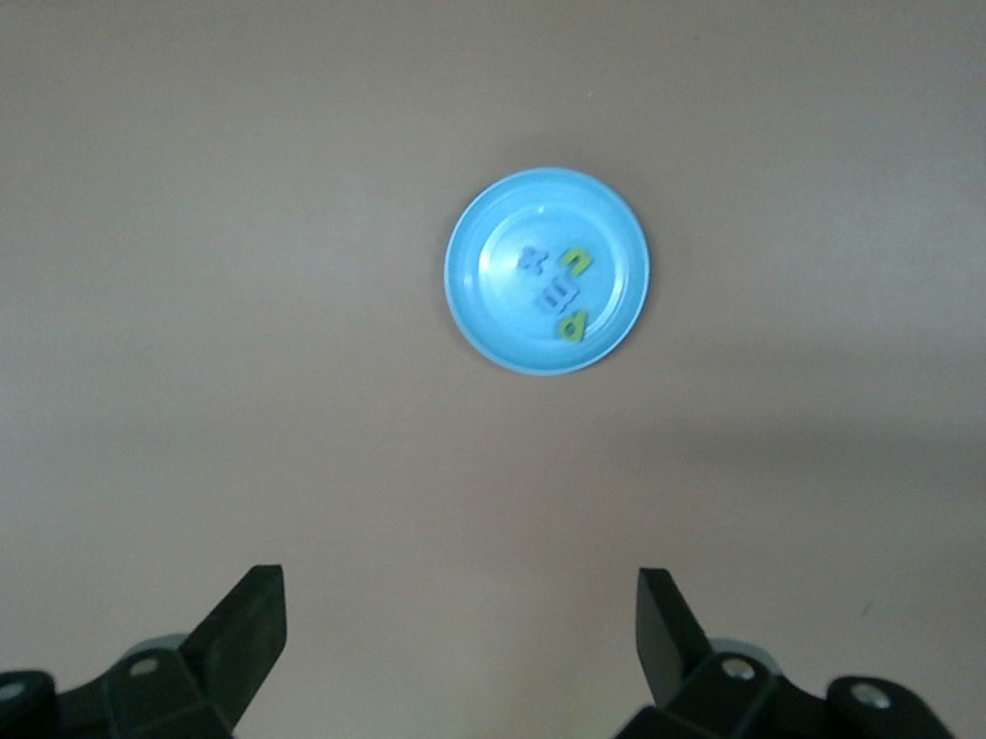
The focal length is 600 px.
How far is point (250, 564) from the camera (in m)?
0.69
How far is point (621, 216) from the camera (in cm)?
57.4
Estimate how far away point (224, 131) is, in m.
0.62
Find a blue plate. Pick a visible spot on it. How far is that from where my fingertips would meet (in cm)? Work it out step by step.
Where the fingertips would meet: pixel (460, 601), depth ≈ 16.4 cm
Blue plate: pixel (479, 294), depth ≈ 61.0 cm
Forward = object depth − fingertip depth = 61.0 − 16.4 = 44.6 cm
Right of the fingertips ≈ -0.8 cm
Down from the fingertips ≈ -14.5 cm
Straight-line distance = √(forward² + right² + down²) = √(44.6² + (-0.8)² + (-14.5)²) = 46.9 cm
